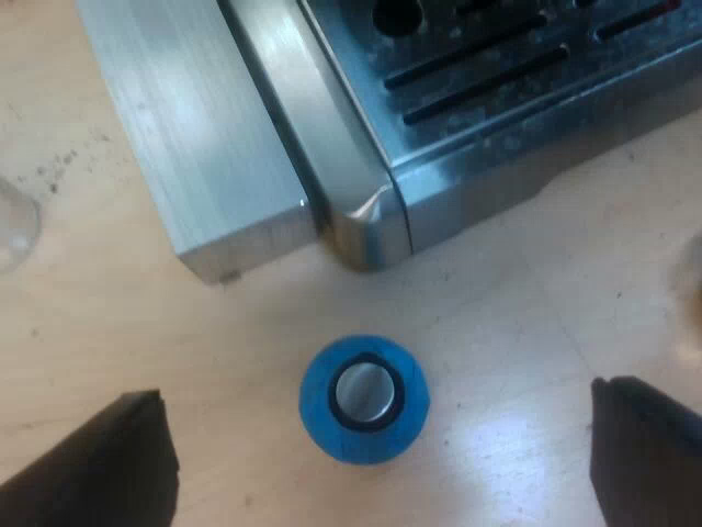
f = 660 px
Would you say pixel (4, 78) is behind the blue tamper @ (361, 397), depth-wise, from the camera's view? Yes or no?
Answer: yes
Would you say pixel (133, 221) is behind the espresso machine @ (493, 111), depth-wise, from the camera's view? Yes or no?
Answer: yes
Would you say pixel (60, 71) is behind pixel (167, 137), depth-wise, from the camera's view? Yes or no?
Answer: yes
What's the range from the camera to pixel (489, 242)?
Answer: around 0.285 meters
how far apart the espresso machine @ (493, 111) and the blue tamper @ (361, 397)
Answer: around 0.115 meters
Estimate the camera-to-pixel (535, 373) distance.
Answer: around 0.272 meters
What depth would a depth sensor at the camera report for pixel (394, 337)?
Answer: around 0.275 meters
